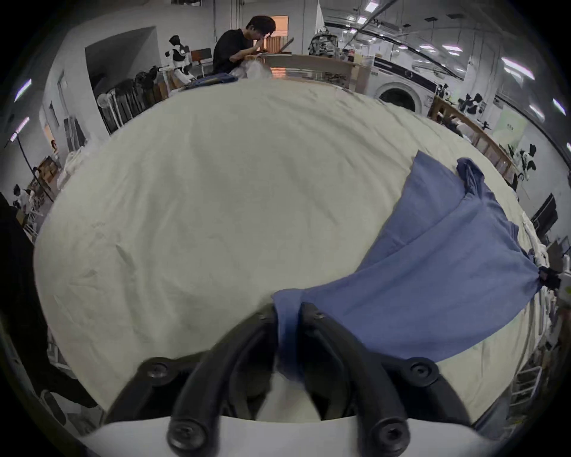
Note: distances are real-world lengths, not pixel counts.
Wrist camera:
- What distance separates the spot at (177,180) from the spot at (299,209)?
- 6.2 inches.
- Compute the depth of the spot at (299,209) in camera coordinates.
- 6.6 inches.
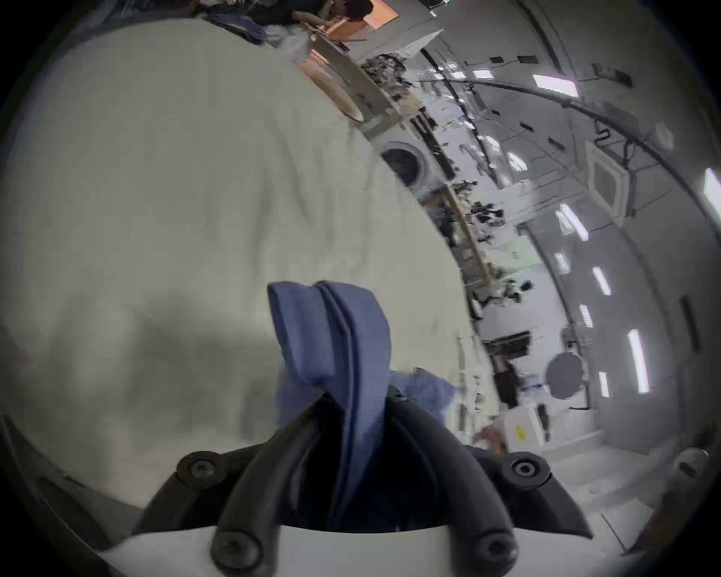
- What distance separates the spot at (234,300) from the spot at (519,156)?
- 367.1 inches.
- Compute the depth of the spot at (247,403) in camera coordinates.
- 7.2 inches.
